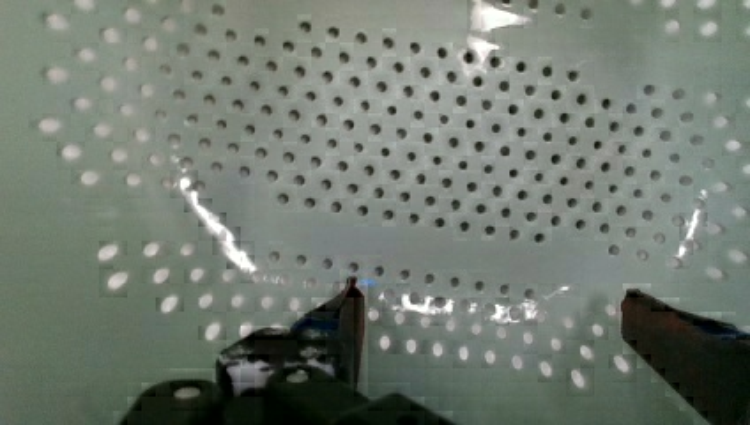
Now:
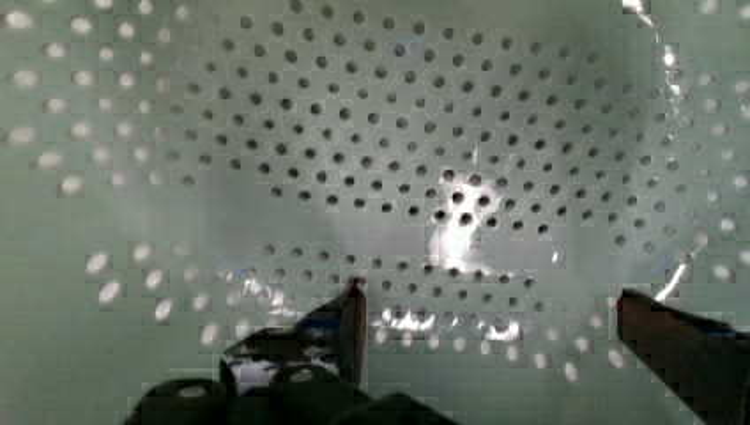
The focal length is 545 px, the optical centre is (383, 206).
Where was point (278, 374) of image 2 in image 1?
on the gripper
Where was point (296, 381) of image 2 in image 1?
on the gripper
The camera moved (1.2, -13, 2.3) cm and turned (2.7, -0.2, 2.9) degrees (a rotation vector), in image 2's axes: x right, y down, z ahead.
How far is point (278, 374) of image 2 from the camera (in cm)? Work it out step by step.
Match in image 1: it moves with the camera, so can't triangulate
Estimated depth ≈ 10.5 cm
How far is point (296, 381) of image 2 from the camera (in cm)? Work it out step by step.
Match in image 1: it moves with the camera, so can't triangulate
Estimated depth ≈ 10.1 cm
